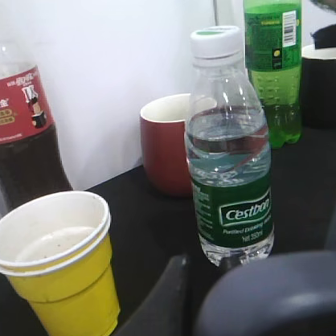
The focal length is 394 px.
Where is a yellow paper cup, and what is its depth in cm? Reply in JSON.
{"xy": [54, 269], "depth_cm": 20.8}
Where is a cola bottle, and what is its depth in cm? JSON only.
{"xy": [6, 113], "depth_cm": 27.4}
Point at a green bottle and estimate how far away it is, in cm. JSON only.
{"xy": [274, 64], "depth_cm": 41.5}
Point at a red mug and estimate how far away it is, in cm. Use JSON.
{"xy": [164, 140], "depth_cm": 36.2}
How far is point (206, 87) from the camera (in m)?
0.242
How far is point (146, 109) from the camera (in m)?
0.396
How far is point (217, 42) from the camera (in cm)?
22.5
